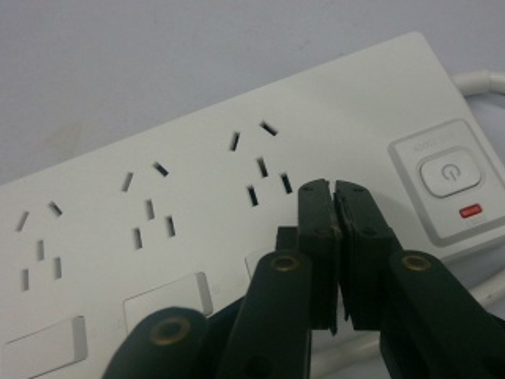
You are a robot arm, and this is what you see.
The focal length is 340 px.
distance from camera to the power button at (x=450, y=171) = 4 inches
the small red indicator at (x=472, y=209) distance from viewpoint = 4 inches
